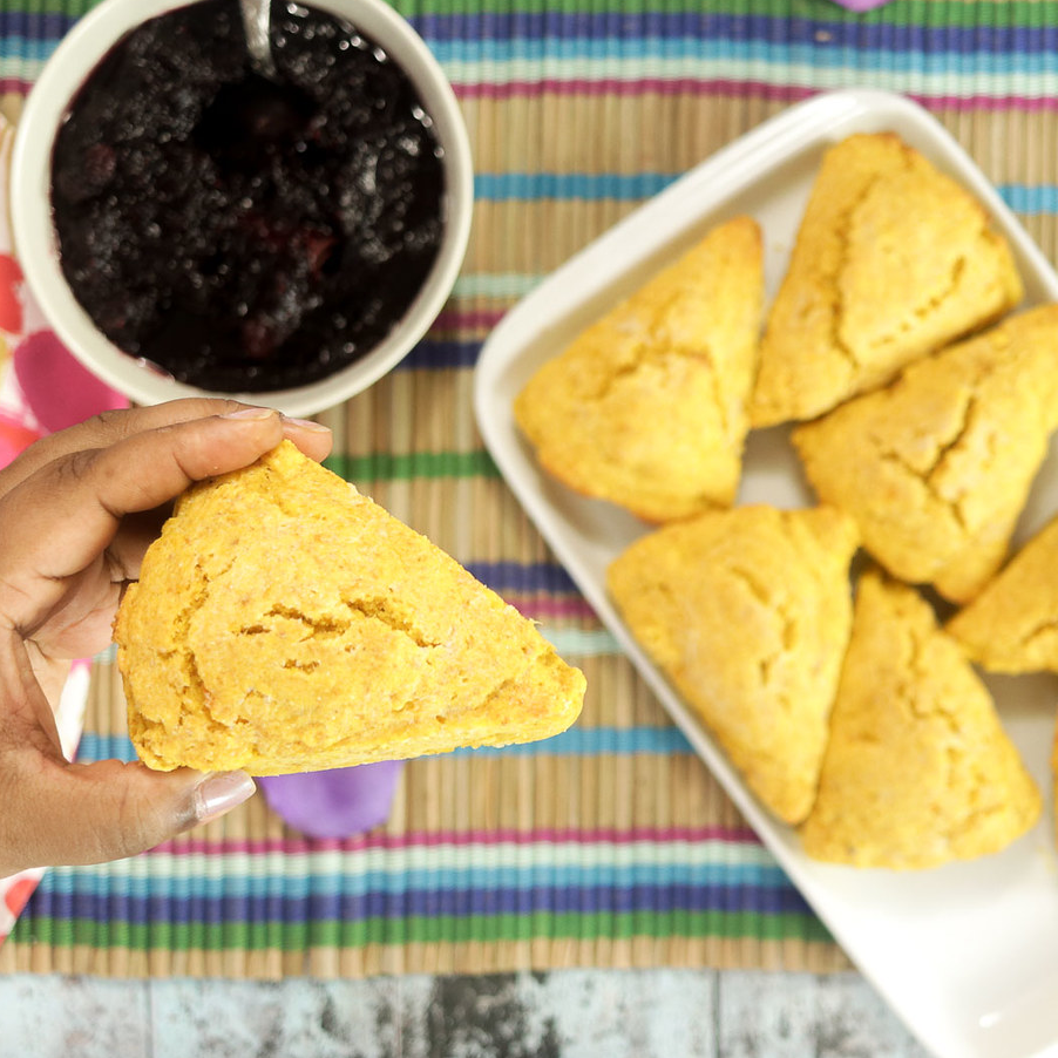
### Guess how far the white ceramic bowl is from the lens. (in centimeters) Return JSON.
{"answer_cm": 47.8}

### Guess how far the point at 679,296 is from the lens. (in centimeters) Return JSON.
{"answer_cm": 53.9}

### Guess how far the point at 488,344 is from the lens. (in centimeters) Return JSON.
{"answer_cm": 55.1}

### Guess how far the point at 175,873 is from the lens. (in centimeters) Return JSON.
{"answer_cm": 57.8}

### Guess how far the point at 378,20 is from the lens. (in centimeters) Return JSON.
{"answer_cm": 48.1}

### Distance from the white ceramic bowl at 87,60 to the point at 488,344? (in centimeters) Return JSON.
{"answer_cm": 15.0}

